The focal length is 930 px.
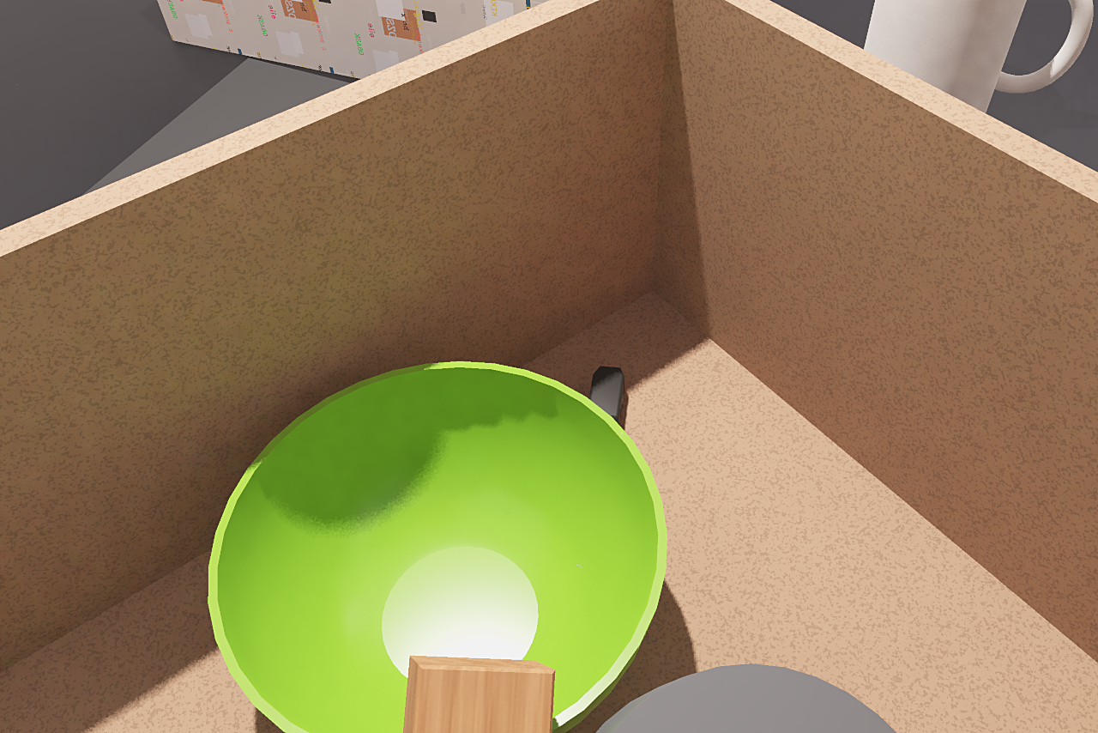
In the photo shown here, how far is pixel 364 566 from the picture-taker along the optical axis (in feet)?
1.211

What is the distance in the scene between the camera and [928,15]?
0.490 meters

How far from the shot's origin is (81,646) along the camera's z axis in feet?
1.186

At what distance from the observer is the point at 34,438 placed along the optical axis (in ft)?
0.988

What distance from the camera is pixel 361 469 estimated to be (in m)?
0.371

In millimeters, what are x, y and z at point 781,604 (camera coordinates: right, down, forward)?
(90, 92, 360)

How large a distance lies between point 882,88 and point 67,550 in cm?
32.2

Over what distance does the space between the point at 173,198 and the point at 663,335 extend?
244 millimetres

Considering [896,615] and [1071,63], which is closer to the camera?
[896,615]

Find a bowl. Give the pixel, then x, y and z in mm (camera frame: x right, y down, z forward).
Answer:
(436, 546), at (-46, 73, 378)

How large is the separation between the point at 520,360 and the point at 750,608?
0.155m

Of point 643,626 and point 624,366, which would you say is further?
point 624,366

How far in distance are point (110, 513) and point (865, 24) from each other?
554 millimetres

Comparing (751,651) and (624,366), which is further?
(624,366)

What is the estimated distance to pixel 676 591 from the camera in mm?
365

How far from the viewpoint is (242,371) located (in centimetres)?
33.8

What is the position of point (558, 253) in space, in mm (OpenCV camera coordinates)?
(4, -49, 409)

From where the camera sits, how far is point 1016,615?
35.2 centimetres
